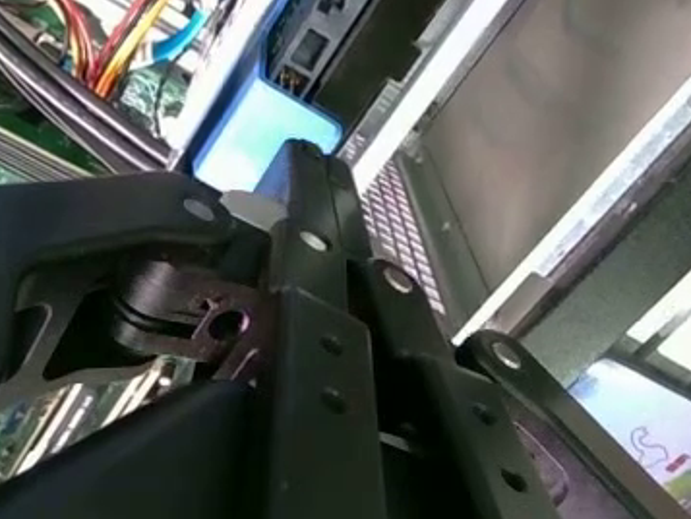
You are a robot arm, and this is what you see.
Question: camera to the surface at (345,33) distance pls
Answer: 15.6cm.

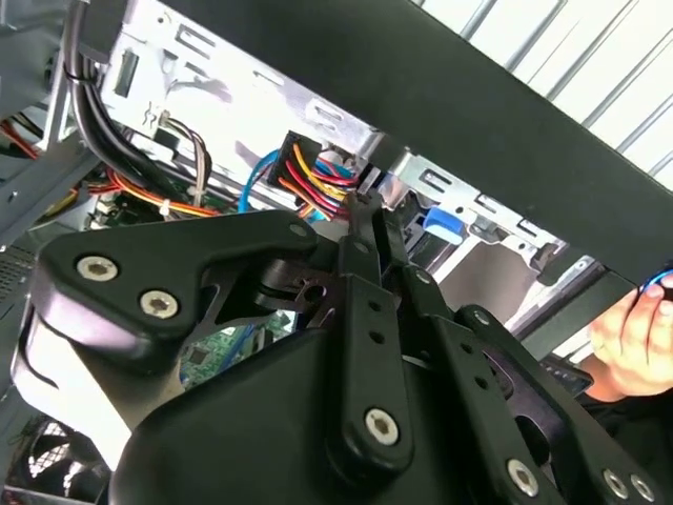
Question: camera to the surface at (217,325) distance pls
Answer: 10.0cm.

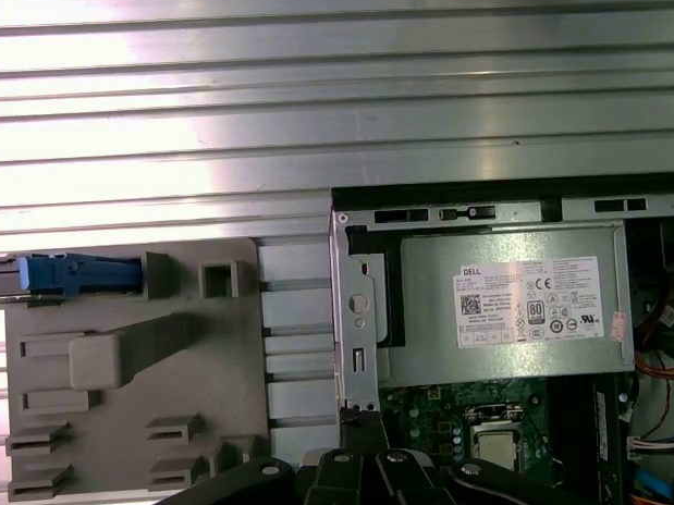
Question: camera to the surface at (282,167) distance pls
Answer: 38.2cm.

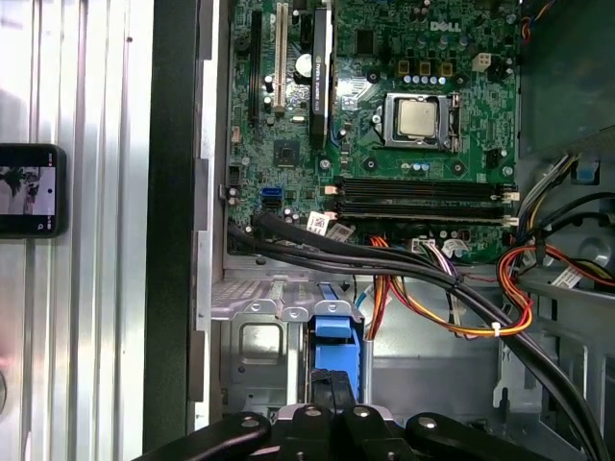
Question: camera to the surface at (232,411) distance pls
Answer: 32.9cm.

